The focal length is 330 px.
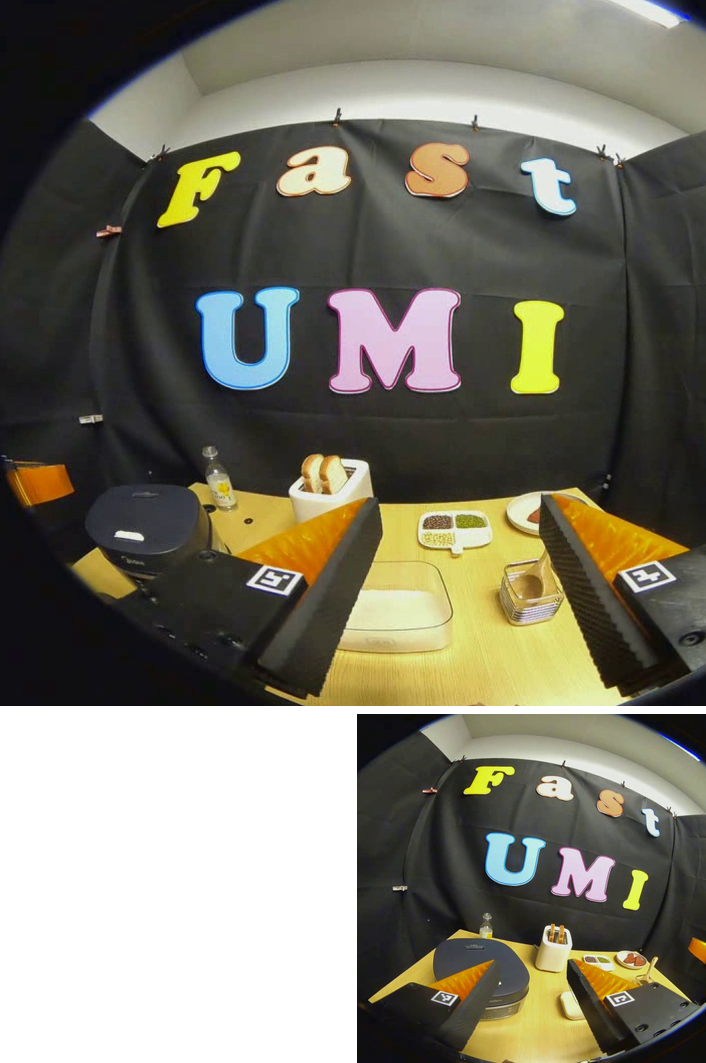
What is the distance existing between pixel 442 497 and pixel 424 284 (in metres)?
0.723

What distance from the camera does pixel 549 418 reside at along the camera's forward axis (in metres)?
0.839

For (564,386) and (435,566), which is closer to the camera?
(435,566)

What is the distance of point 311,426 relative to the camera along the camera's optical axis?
0.902 metres

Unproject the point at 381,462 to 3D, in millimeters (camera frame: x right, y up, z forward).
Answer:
(67, -354, 882)

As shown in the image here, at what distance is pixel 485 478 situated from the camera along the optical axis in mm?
852

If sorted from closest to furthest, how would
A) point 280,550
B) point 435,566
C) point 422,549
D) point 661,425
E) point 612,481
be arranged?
point 280,550 < point 435,566 < point 422,549 < point 661,425 < point 612,481

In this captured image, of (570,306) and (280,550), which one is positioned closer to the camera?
(280,550)

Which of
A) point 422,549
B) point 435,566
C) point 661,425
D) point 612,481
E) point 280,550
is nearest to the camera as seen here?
point 280,550

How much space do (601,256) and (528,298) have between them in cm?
38.6

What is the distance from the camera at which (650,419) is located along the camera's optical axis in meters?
0.668

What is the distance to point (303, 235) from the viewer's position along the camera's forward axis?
0.918 m

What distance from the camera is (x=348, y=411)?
893 millimetres

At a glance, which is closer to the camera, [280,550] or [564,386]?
[280,550]

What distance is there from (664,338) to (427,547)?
99.3 cm

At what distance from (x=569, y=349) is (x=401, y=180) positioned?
0.833 m

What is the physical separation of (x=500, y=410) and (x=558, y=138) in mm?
1351

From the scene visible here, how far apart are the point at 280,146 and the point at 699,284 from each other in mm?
1533

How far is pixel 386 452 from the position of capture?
88.1 centimetres

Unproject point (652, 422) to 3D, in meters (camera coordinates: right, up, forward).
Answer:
(0.910, -0.260, 0.657)

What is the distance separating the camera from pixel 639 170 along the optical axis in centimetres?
72.9

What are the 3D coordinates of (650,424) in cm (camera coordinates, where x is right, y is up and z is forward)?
(90.7, -26.9, 66.3)

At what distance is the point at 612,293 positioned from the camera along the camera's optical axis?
2.725ft
